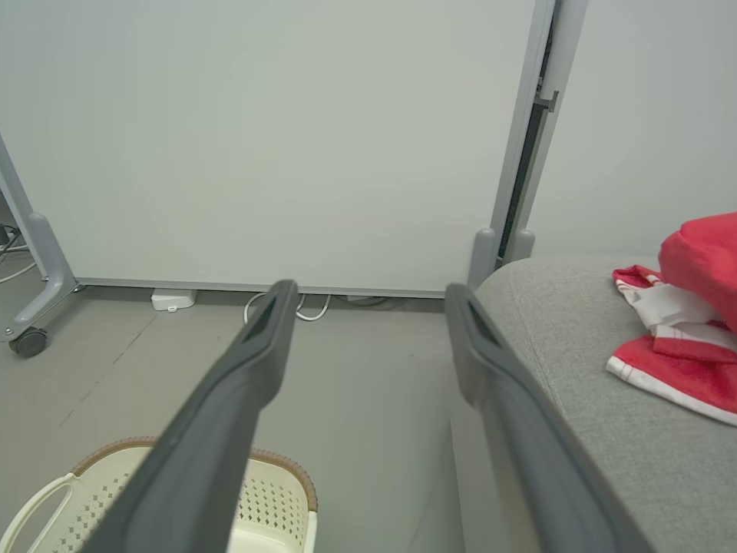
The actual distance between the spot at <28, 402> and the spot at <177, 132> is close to 56.5cm.
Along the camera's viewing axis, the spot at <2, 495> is 53.4cm out.
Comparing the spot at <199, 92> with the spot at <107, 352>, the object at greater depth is the spot at <107, 352>.
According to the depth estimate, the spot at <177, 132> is 67.4cm from the camera.
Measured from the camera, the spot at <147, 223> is 78.3cm away.
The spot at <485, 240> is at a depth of 76.5cm.
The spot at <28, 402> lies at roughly 67.2cm from the camera.
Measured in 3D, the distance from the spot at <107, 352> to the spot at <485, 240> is 81.7cm.
